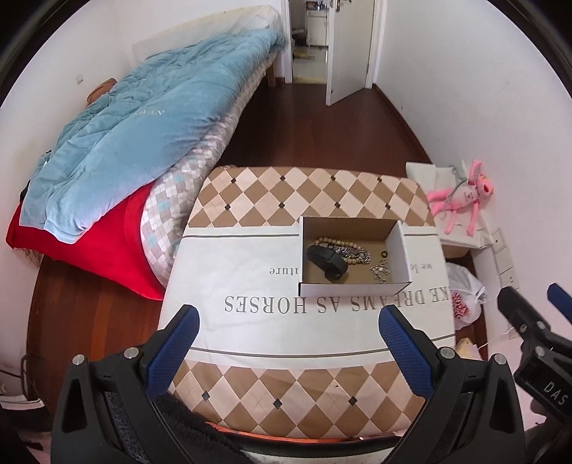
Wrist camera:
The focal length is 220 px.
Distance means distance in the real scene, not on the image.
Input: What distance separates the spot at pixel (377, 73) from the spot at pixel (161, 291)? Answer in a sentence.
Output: I'd say 2579 millimeters.
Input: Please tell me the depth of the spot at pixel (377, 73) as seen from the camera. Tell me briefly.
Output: 1653 millimeters from the camera.
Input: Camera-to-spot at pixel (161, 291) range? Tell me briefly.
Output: 556 millimeters.
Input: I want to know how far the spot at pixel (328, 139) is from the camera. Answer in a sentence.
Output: I'd say 1320 millimeters.
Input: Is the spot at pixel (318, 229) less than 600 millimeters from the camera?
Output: Yes.
